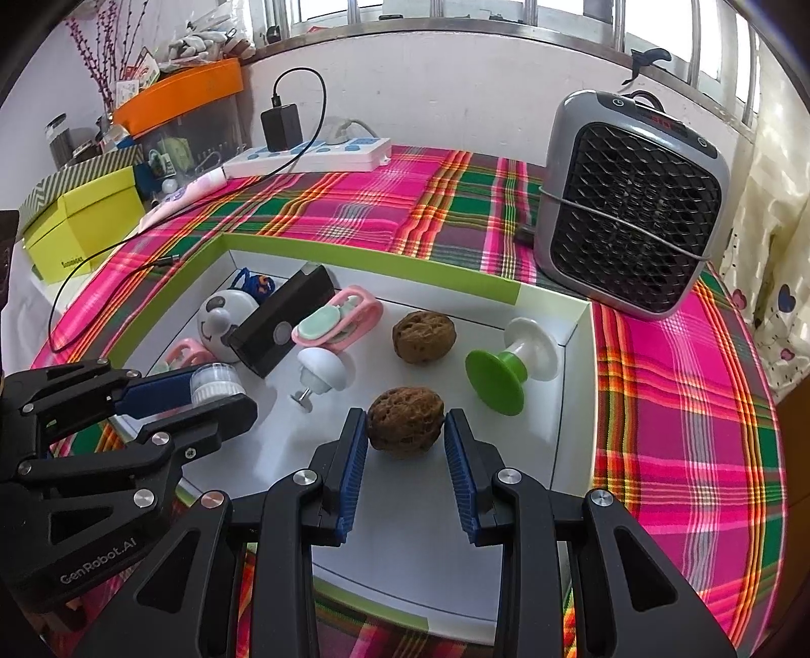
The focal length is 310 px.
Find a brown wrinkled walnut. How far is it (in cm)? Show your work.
Position in the image: (403, 423)
Endpoints: (367, 422), (442, 422)
Apparent span = 442 - 367 = 75 px
Physical span: about 2.8 cm
Depth = focal length * physical span / apparent span = 310 * 2.8 / 75 = 11.6 cm
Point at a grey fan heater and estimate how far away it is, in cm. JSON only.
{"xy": [634, 190], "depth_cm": 11.5}
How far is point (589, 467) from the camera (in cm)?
8.4
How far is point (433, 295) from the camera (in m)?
0.16
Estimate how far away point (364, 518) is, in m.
0.11
